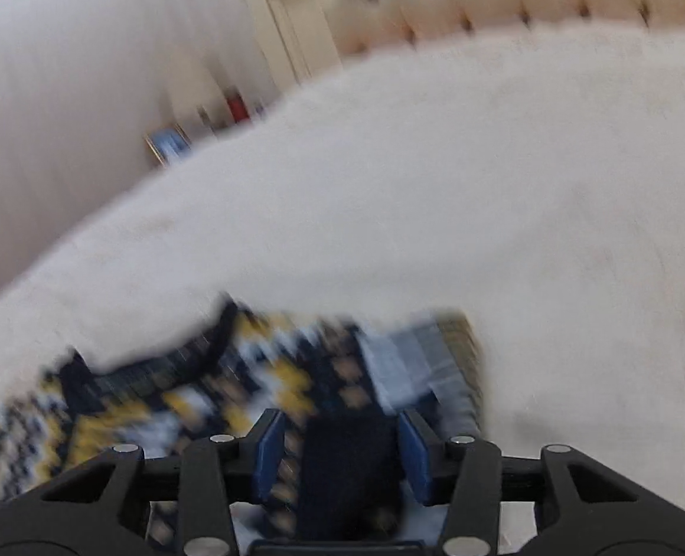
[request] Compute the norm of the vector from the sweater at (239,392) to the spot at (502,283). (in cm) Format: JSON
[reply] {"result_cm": 16.8}
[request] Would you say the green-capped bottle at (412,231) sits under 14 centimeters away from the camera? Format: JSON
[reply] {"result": null}
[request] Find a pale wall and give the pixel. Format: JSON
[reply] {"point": [9, 108]}
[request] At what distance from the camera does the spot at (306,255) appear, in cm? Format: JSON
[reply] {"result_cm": 35.9}
